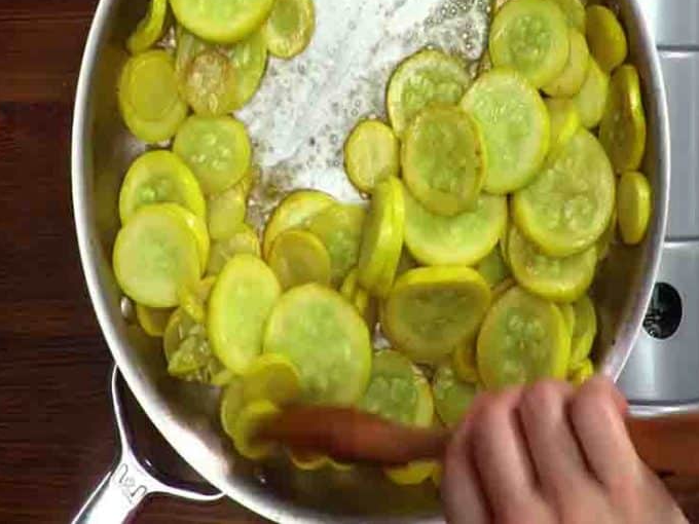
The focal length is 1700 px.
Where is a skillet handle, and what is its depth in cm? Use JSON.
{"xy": [131, 477], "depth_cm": 73.9}
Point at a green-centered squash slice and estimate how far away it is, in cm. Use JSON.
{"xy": [567, 198], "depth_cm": 78.8}
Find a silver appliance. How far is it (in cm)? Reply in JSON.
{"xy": [690, 114], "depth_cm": 81.4}
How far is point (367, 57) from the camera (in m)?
0.82
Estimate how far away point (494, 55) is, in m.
0.80
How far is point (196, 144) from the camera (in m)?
0.80
